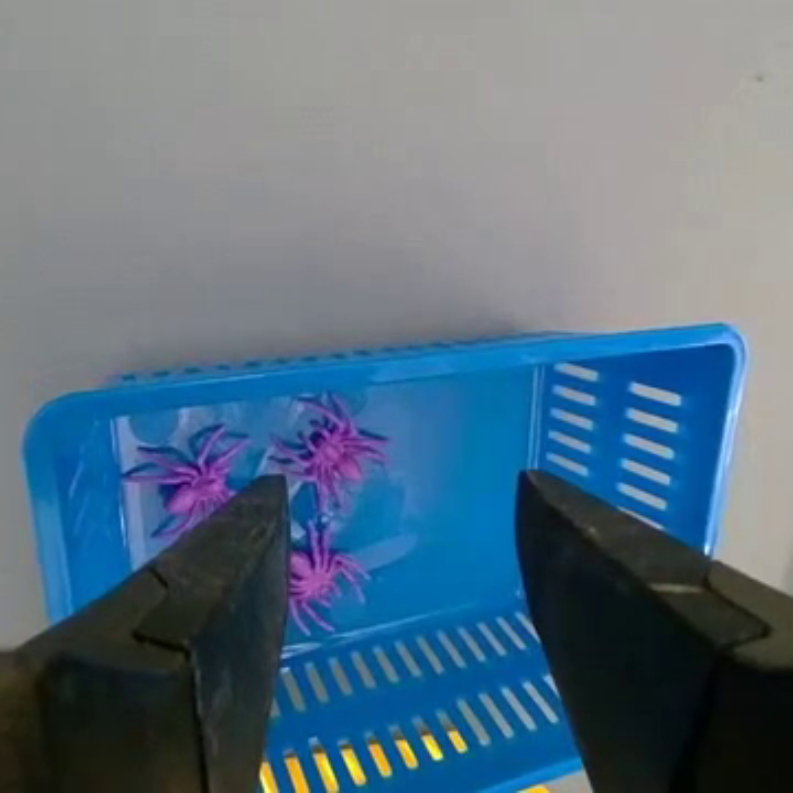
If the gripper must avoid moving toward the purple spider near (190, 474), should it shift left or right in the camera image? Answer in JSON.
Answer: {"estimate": "right"}
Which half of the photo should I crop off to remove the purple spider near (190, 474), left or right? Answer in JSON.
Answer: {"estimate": "left"}
